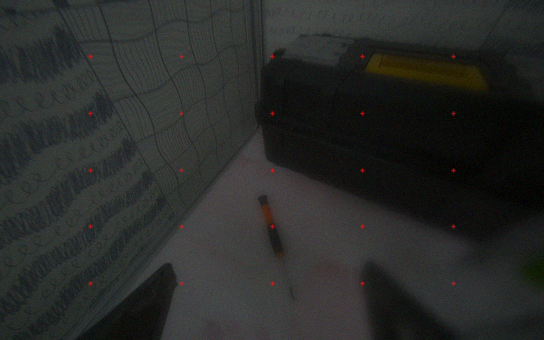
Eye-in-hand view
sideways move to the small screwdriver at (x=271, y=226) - right by 0.4 cm
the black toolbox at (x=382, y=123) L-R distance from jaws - right by 13.7 cm
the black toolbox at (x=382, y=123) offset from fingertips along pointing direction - 16.3 cm
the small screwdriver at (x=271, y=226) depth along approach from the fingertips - 15.3 cm
